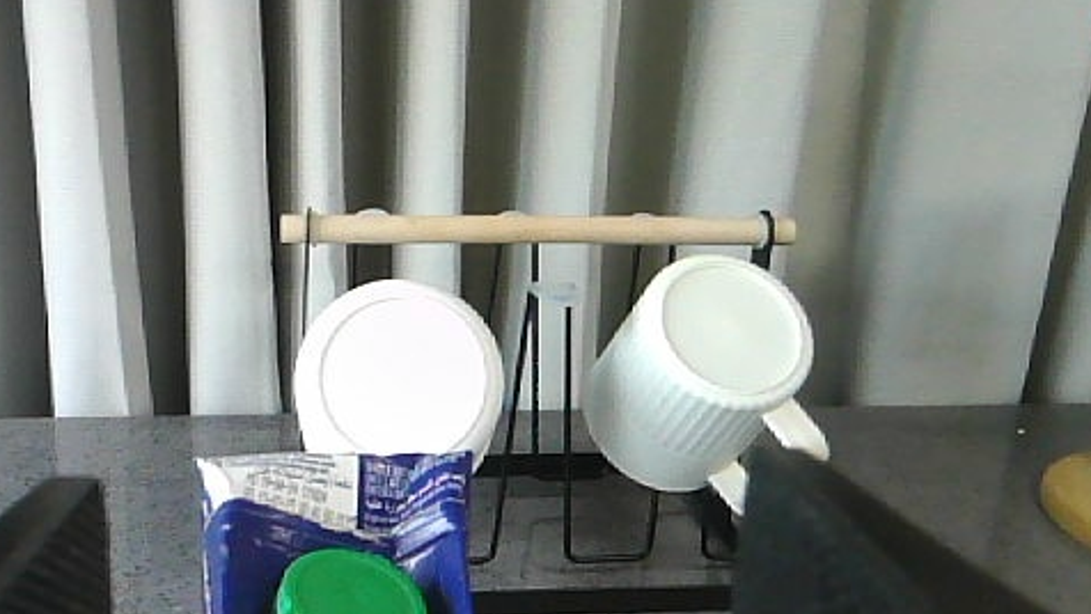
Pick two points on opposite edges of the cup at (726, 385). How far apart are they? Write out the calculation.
Physical size ≈ 11.6 cm
Opposite edges: (656, 490), (790, 292)
Size in pixels = sqrt((790 - 656)^2 + (490 - 292)^2) = 239 px
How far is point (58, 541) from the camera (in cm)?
9.5
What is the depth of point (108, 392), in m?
0.697
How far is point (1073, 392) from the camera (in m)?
0.771
